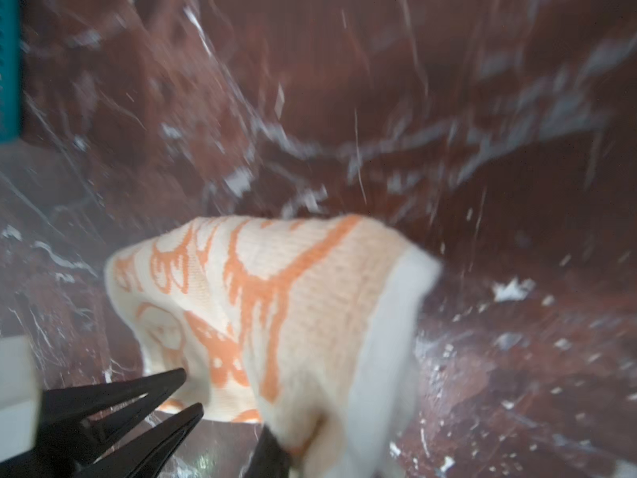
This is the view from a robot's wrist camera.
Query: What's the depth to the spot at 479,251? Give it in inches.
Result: 5.2 in
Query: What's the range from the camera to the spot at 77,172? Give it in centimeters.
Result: 23.3 cm
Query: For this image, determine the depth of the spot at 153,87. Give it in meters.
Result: 0.185 m
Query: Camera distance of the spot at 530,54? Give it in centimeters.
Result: 11.5 cm
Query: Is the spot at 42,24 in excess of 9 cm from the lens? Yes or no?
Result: yes
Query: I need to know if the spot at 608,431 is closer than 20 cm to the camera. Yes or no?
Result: yes
